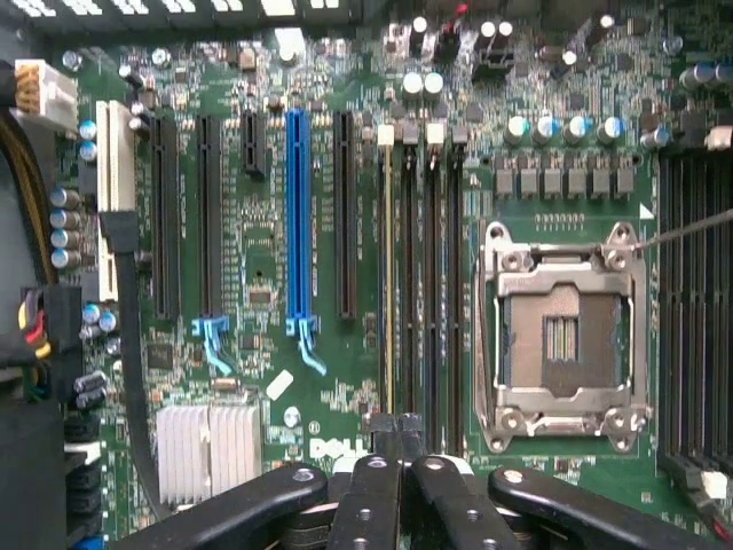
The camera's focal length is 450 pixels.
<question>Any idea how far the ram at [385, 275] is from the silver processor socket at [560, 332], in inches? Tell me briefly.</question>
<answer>Around 3.2 inches, point to point.</answer>
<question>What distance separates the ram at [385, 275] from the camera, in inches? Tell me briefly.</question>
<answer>7.9 inches or so.</answer>
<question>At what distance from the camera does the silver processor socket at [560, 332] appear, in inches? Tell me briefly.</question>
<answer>Close to 7.8 inches.</answer>
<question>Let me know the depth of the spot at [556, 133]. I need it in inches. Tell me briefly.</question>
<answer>Roughly 7.9 inches.</answer>
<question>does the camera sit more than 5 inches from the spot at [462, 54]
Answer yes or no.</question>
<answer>Yes.</answer>
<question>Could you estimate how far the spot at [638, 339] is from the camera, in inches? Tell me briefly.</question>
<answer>Somewhere near 7.8 inches.</answer>
